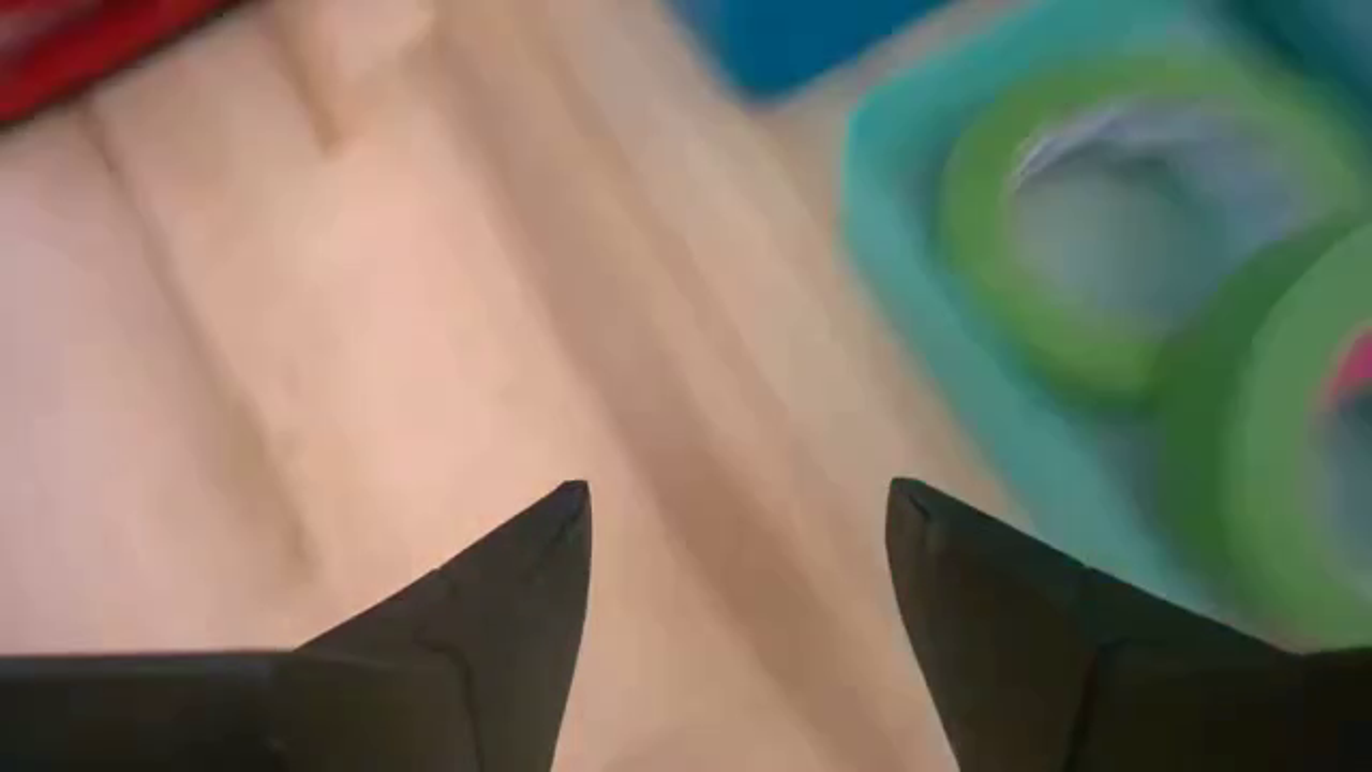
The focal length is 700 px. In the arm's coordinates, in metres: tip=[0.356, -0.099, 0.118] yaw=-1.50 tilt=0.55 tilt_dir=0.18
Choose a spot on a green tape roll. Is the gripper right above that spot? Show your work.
Green tape roll: at (1255, 363)
Where the gripper would land: (736, 517)
Offset right in the image: about 0.126 m
Offset up in the image: about 0.037 m
Image right, in the arm's axes = (cos(yaw), sin(yaw)) = (cos(-1.50), sin(-1.50)) = (0.071, -0.997)
Image up, in the arm's axes = (-sin(yaw), cos(yaw)) = (0.997, 0.071)
Move = offset right * image right + offset up * image up = 0.126 * (0.071, -0.997) + 0.037 * (0.997, 0.071) = (0.046, -0.123) m
New position = tip + move = (0.356, -0.099) + (0.046, -0.123) = (0.402, -0.222) m
Length of the move = sqrt(0.046^2 + (-0.123)^2) = 0.131 m
Lined up (within 0.02 m)? 0.131 >= 0.02, so no
